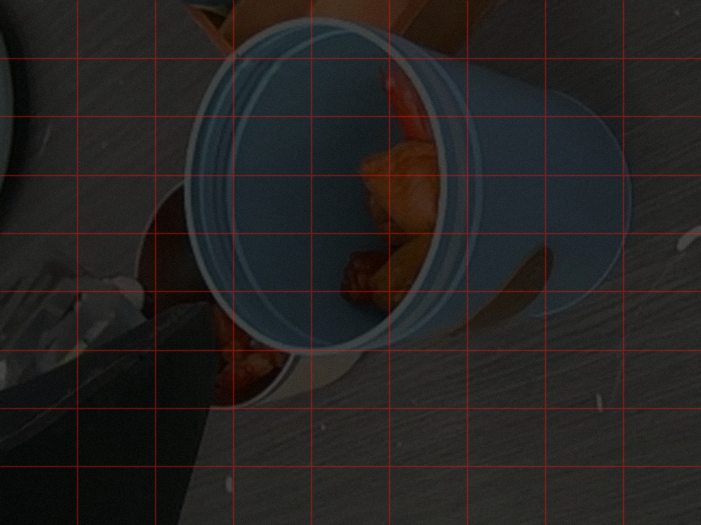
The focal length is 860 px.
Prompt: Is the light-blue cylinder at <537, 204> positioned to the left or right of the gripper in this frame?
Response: right

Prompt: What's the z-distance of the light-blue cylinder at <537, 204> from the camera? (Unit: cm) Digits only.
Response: 28.8

